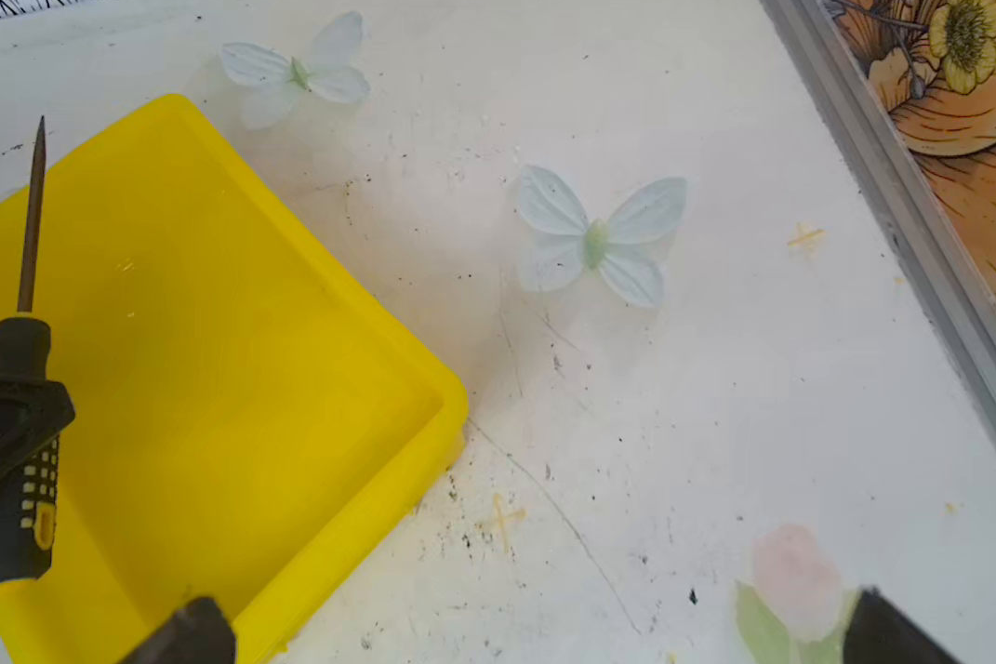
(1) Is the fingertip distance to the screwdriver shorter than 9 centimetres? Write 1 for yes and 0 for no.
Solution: 0
